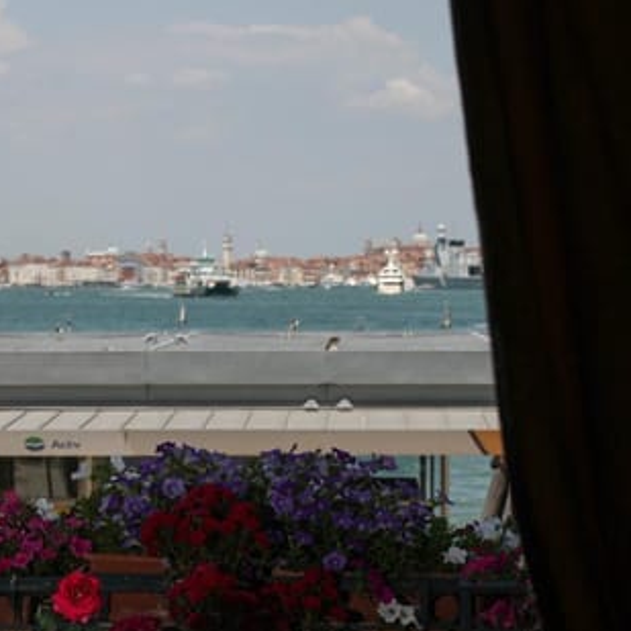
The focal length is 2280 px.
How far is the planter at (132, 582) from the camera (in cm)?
579.7
